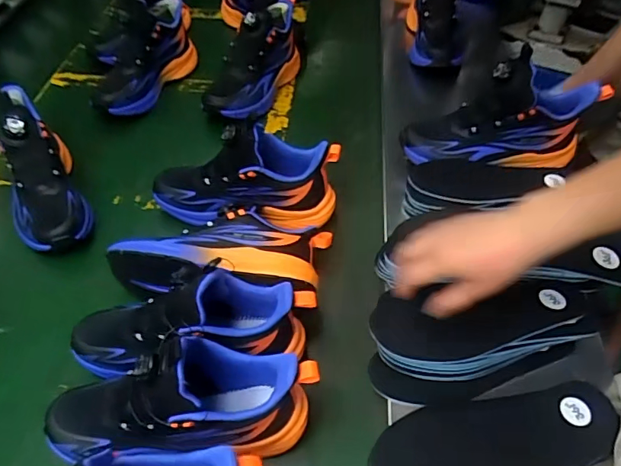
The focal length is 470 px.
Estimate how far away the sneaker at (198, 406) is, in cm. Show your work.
Opposite edges: (52, 401), (307, 399)
Real span across the line of sight ≈ 23.4 cm
Span in the image = √((307 − 52)² + (401 − 399)²) = 255 px
Depth = focal length × real span ÷ span in the image = 470 × 23.4 ÷ 255 = 43.1 cm
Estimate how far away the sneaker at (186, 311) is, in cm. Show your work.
Opposite edges: (70, 344), (299, 320)
Real span across the line of sight ≈ 23.6 cm
Span in the image = √((299 − 70)² + (344 − 320)²) = 230 px
Depth = focal length × real span ÷ span in the image = 470 × 23.6 ÷ 230 = 48.2 cm
